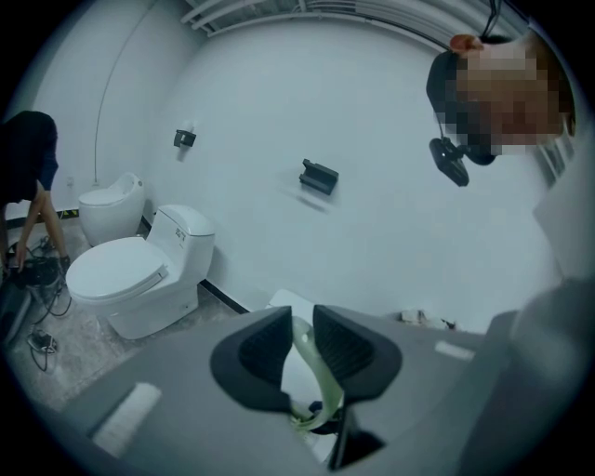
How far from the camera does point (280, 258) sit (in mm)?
784

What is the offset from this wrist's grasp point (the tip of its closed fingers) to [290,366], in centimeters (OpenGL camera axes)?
(-4.1, -35.5, -23.7)

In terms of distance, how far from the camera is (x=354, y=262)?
27.11 inches

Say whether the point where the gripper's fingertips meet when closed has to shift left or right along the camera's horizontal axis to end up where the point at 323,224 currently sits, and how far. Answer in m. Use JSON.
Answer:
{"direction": "right", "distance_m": 0.107}

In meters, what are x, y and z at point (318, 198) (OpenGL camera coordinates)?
(0.087, 0.195, -0.683)

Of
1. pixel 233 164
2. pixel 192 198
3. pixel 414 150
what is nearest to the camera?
pixel 414 150

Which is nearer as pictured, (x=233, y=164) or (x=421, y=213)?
(x=421, y=213)

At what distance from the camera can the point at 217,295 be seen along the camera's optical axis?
38.15 inches

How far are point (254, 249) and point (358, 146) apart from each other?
0.80 meters

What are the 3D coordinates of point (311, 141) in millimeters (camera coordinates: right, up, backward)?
(55, 493, -638)

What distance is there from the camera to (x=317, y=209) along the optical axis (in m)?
0.69

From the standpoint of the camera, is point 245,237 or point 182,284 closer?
point 182,284

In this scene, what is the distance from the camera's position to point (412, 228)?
0.59 m

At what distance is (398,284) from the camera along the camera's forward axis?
0.65m

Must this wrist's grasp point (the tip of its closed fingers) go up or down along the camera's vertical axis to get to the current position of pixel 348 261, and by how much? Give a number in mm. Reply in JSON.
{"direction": "down", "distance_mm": 73}

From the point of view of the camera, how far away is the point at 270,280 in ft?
2.71

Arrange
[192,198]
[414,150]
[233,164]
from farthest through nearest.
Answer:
[192,198] → [233,164] → [414,150]

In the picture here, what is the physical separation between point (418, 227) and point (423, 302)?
0.45 m

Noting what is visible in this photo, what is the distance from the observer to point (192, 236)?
54.9 centimetres

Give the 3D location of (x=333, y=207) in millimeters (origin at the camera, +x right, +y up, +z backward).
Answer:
(159, 147, -673)

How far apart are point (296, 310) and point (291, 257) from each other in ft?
0.93

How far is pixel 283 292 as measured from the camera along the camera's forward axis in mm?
665

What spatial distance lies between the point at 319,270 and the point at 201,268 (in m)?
0.65

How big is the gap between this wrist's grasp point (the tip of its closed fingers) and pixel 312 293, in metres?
0.72

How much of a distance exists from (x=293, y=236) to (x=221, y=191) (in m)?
0.56

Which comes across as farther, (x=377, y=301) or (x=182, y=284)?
(x=377, y=301)

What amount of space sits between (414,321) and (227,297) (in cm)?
123.0
